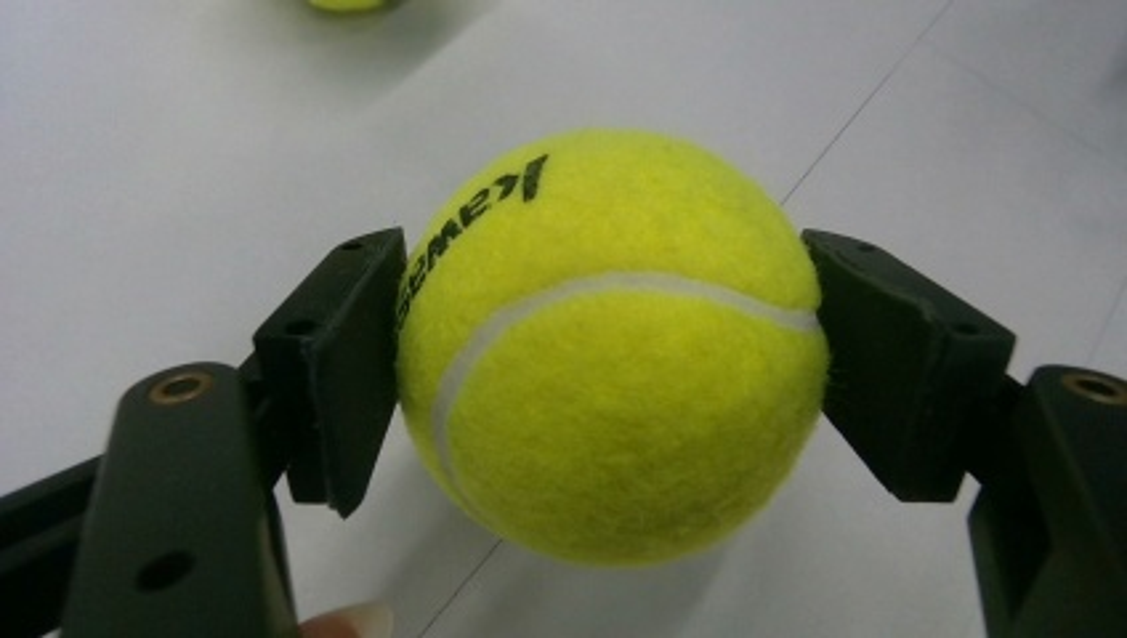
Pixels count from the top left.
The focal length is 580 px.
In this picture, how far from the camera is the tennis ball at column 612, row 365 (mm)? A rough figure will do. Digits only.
73

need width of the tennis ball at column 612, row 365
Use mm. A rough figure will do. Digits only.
65

